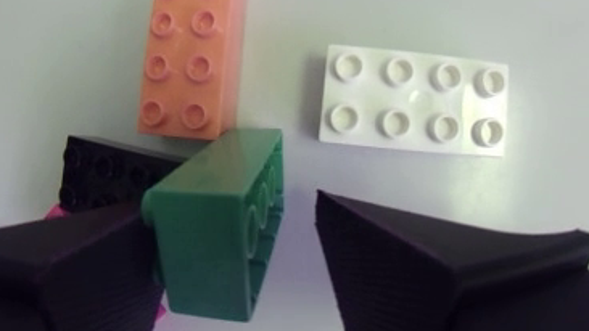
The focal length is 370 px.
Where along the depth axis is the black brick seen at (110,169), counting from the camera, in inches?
4.8 in
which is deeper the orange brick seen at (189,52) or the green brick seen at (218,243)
the orange brick
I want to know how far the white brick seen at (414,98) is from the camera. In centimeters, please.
10.9 cm
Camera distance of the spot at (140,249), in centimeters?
8.9 cm
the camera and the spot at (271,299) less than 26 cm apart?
yep
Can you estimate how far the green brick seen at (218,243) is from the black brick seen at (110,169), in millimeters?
57 mm
